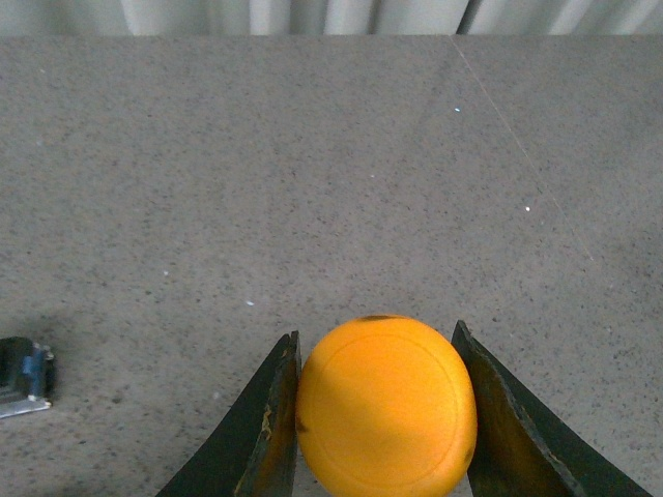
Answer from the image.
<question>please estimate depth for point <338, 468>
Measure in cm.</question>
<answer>Approx. 7.6 centimeters.</answer>
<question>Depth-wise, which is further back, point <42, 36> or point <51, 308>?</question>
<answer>Point <42, 36>.</answer>
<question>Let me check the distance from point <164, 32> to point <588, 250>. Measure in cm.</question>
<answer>Approx. 43.9 centimeters.</answer>
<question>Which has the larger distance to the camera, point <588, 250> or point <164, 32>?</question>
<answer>Point <164, 32>.</answer>
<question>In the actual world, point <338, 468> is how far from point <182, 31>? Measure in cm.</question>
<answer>Approx. 45.3 centimeters.</answer>
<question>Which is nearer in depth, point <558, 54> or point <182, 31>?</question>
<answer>Point <182, 31>.</answer>
